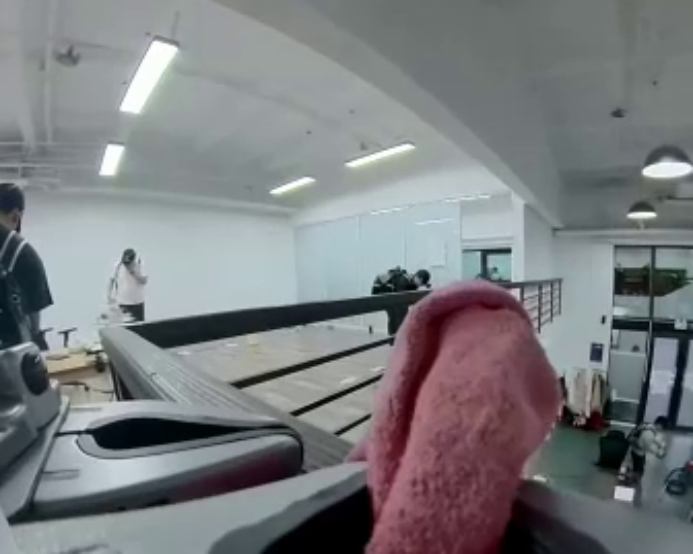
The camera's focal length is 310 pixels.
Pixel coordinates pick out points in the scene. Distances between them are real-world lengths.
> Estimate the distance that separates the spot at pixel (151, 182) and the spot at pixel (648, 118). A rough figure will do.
7.8 m
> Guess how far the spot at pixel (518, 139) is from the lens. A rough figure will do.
2.8 m
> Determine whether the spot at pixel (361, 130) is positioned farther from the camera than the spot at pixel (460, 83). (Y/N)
Y
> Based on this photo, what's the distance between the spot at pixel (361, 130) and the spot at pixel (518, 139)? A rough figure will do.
2.8 m
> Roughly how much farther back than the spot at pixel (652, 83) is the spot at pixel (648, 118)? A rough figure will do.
0.5 m
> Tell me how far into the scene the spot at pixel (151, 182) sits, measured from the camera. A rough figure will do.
5.3 m
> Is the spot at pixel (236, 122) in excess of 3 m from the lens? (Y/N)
Y
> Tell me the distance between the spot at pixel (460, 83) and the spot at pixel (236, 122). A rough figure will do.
4.0 m
